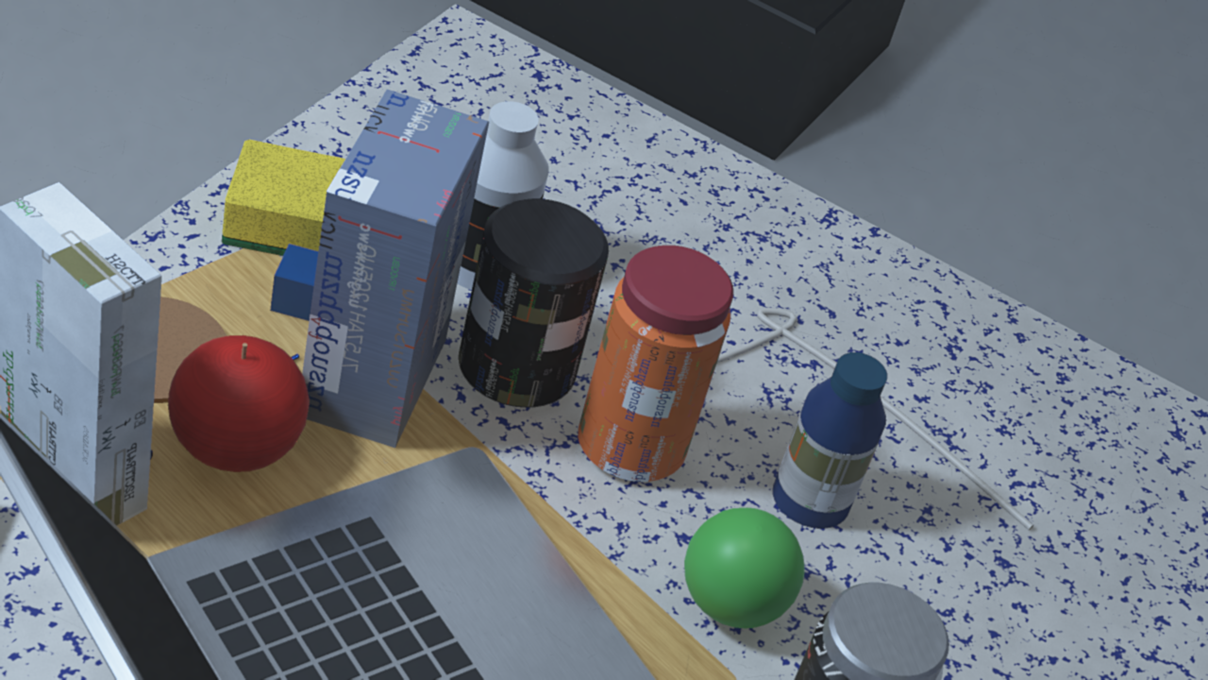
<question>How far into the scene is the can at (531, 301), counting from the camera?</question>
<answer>1.160 meters</answer>
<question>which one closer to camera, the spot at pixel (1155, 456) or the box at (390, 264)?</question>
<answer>the box at (390, 264)</answer>
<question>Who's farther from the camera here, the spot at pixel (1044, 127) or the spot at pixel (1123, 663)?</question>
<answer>the spot at pixel (1044, 127)</answer>
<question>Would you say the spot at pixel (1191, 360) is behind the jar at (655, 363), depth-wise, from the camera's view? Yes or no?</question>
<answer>yes</answer>
